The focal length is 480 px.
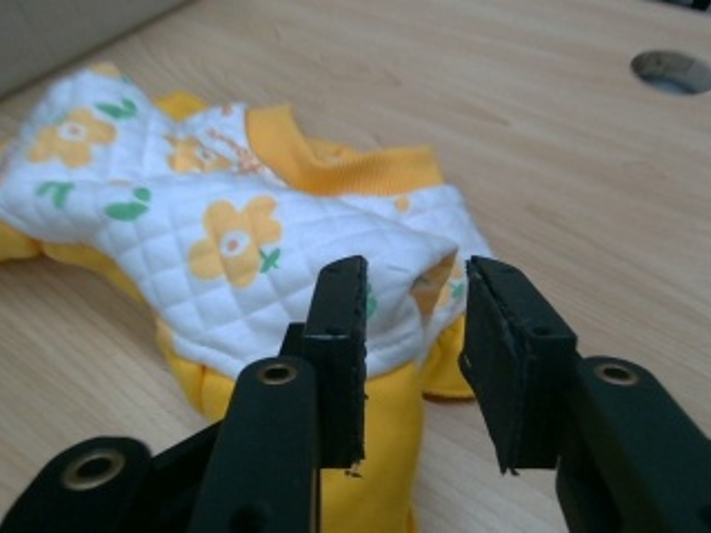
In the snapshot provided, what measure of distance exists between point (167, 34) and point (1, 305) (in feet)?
0.738

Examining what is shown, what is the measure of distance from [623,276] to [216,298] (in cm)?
16.5

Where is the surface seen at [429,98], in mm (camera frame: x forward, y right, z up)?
(283, 44, 99)

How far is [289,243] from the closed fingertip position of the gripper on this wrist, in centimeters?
3.6

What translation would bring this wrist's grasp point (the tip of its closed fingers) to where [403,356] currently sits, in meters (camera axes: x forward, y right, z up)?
(0.005, -0.002, -0.015)

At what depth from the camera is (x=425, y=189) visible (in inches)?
7.92

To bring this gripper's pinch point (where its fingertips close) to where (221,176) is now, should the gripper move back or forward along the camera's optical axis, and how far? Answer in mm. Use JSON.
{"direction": "forward", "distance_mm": 43}

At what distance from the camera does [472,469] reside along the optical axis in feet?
0.518

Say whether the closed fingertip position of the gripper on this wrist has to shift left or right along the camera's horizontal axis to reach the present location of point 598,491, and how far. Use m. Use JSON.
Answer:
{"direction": "right", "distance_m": 0.019}

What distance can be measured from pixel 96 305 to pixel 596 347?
0.203m

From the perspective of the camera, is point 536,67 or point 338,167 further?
point 536,67

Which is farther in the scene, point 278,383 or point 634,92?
point 634,92

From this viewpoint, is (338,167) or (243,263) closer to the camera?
(243,263)

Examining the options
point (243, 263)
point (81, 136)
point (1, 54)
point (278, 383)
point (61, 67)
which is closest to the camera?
point (278, 383)

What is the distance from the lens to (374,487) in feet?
0.355

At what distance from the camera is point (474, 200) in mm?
231

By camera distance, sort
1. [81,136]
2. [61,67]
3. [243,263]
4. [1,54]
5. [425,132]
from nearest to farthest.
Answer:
1. [243,263]
2. [81,136]
3. [425,132]
4. [1,54]
5. [61,67]

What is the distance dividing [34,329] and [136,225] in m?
0.091

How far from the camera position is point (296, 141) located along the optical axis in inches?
9.05

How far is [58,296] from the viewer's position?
0.211 metres

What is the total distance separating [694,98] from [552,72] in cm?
8.1

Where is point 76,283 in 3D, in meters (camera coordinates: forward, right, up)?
(0.214, -0.121, -0.007)

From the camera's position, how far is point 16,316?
20.6cm

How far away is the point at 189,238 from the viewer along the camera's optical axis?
145 millimetres

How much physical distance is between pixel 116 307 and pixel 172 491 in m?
0.162

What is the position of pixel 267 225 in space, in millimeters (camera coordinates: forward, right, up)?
(140, -25, 12)

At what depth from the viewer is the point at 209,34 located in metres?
0.341
